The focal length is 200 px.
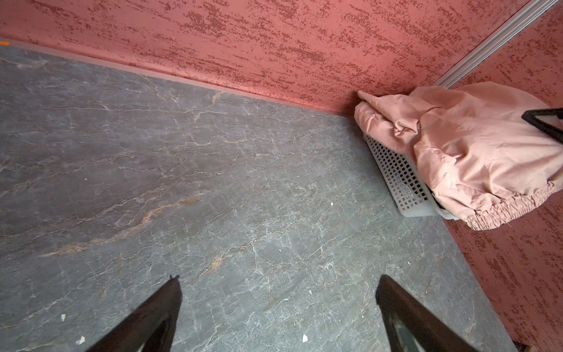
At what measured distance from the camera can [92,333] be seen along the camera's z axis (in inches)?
8.14

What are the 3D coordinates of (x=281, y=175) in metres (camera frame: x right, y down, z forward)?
(0.004, 0.002, 0.424)

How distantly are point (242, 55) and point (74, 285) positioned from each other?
1.474ft

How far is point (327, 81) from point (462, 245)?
671 millimetres

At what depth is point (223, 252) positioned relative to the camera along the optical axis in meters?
0.301

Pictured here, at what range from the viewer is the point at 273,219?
14.39 inches

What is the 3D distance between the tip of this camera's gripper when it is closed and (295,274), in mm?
266

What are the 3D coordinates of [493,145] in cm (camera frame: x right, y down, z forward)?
(41.5, -5.4, 38.2)

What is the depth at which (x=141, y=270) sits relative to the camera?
0.248 m

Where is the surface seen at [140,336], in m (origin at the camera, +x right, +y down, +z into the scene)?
(-0.048, 0.052, 0.068)

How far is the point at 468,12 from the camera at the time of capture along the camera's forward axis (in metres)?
0.494

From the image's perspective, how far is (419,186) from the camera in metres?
0.478

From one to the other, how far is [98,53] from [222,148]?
0.929ft

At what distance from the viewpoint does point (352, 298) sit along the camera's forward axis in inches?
14.31

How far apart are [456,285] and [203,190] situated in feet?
2.179

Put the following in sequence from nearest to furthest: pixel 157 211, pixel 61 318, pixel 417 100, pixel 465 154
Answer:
pixel 61 318 < pixel 157 211 < pixel 465 154 < pixel 417 100

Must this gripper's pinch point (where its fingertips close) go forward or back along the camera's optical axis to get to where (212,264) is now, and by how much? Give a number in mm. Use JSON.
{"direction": "forward", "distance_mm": 193}

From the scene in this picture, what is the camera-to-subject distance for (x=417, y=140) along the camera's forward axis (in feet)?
1.555

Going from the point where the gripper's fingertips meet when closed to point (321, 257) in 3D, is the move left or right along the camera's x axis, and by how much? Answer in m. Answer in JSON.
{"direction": "right", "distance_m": 0.080}

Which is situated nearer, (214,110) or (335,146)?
(214,110)

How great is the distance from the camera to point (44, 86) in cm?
29.7

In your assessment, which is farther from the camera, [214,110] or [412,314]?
[214,110]

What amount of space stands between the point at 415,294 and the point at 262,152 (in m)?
0.449

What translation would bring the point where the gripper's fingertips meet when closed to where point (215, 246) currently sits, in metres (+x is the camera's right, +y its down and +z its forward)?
(-0.096, 0.051, 0.206)

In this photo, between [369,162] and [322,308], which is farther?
[369,162]

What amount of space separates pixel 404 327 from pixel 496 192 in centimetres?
47.8

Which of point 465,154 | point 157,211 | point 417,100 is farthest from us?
point 417,100
